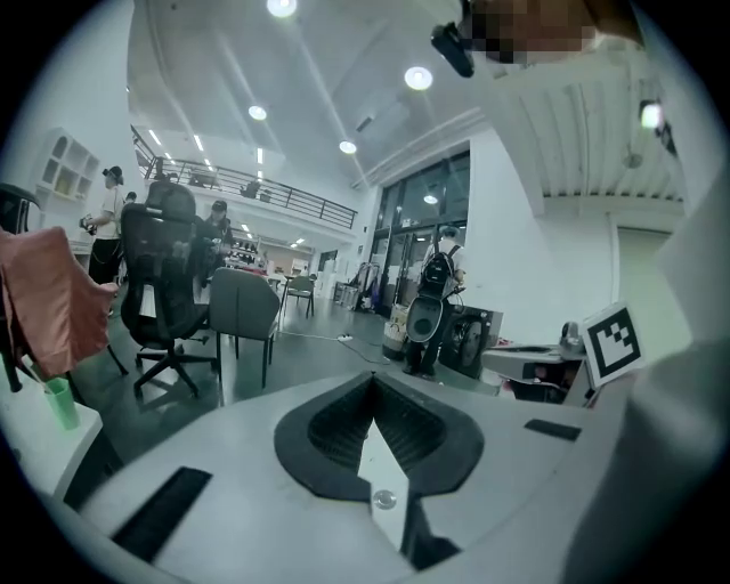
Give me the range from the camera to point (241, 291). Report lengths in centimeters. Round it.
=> About 82 cm from the camera.
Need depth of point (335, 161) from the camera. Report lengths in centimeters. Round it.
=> Point (335, 161) sits about 521 cm away.
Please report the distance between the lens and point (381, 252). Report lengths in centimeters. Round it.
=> Around 535 cm.
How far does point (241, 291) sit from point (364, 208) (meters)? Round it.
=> It comes to 6.07 m.
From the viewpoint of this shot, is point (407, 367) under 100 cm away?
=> No.
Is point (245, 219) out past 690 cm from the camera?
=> No.
